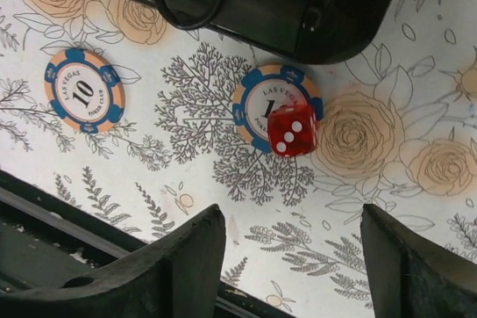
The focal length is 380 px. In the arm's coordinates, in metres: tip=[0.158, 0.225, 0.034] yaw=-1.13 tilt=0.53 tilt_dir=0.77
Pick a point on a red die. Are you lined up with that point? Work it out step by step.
Red die: pixel (292, 129)
Spot straight below the gripper: (305, 181)
Offset right in the image ~ -0.002 m
Offset up in the image ~ 0.032 m
Image right, in the arm's axes = (cos(yaw), sin(yaw)) = (cos(-1.13), sin(-1.13)) = (0.427, -0.904)
Image up, in the arm's axes = (-sin(yaw), cos(yaw)) = (0.904, 0.427)
Move = offset right * image right + offset up * image up = -0.002 * (0.427, -0.904) + 0.032 * (0.904, 0.427) = (0.028, 0.015) m
Goal = tip + move = (0.158, 0.225) + (0.028, 0.015) = (0.186, 0.240) m
Length of the move = sqrt(0.028**2 + 0.015**2) = 0.032 m
Lined up (within 0.02 m)? 0.032 >= 0.02, so no
